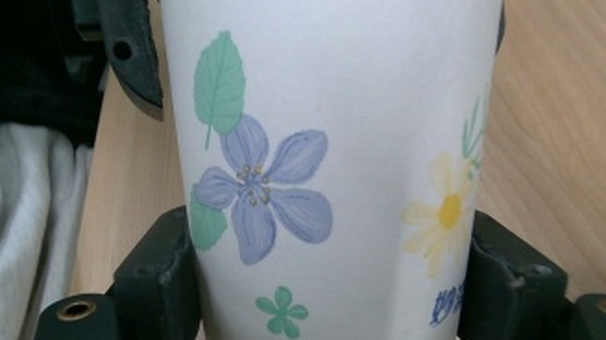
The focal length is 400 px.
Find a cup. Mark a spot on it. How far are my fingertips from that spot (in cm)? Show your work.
Where the fingertips would meet: pixel (319, 233), depth ~ 11.2 cm
Cup: pixel (329, 80), depth ~ 5.5 cm
Ahead = object depth - fingertip depth = 5.5 - 11.2 = -5.7 cm
Right of the fingertips ~ -0.3 cm
Down from the fingertips ~ -2.4 cm
Total distance = sqrt(ahead**2 + right**2 + down**2) = sqrt((-5.7)**2 + (-0.3)**2 + (-2.4)**2) = 6.2 cm
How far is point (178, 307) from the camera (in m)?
0.073
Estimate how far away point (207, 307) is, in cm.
8.0
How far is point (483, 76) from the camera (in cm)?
6.2
